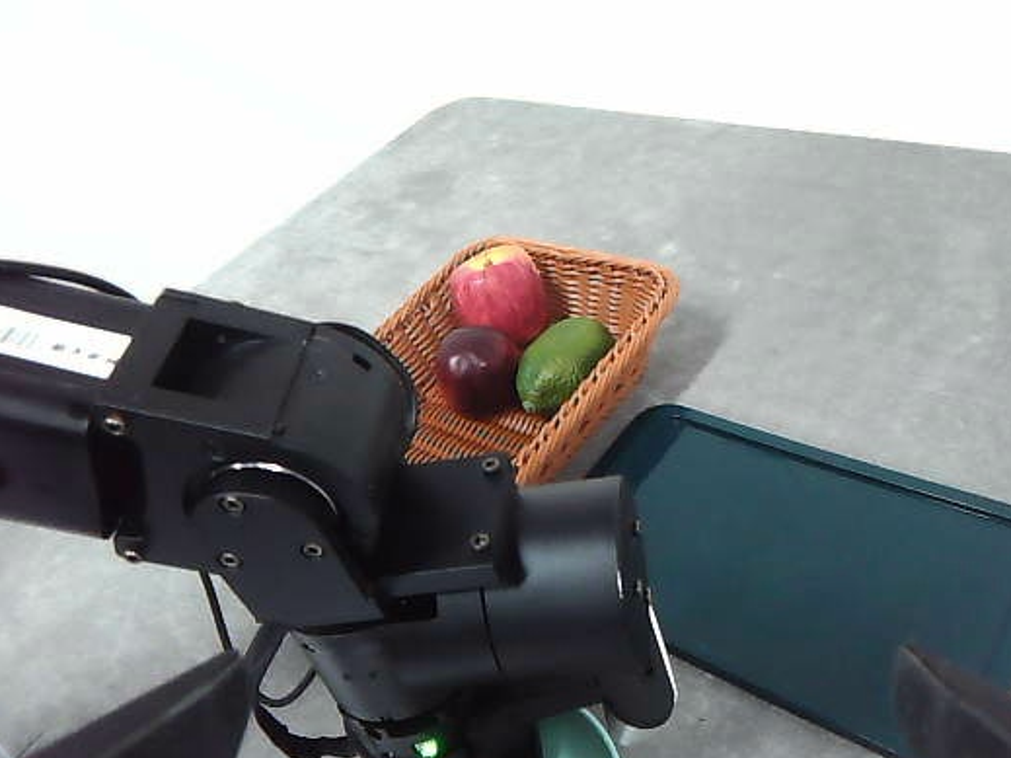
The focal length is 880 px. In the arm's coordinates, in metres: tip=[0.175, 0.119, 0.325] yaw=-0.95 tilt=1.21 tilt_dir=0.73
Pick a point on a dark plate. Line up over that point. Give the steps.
Dark plate: pixel (821, 573)
Where the gripper would land: below the image
Gap right in the image ≈ 0.063 m
Gap up in the image ≈ 0.245 m
Image right, in the arm's axes = (cos(yaw), sin(yaw)) = (cos(-0.95), sin(-0.95)) = (0.582, -0.813)
Image up, in the arm's axes = (-sin(yaw), cos(yaw)) = (0.813, 0.582)
Move = gap right × image right + gap up × image up = 0.063 × (0.582, -0.813) + 0.245 × (0.813, 0.582) = (0.236, 0.091) m
Goal = tip + move = (0.175, 0.119) + (0.236, 0.091) = (0.411, 0.210) m
Distance to move = √(0.236² + 0.091²) = 0.253 m
Lined up before moving (within 0.02 m)? 0.253 ≥ 0.02, so no
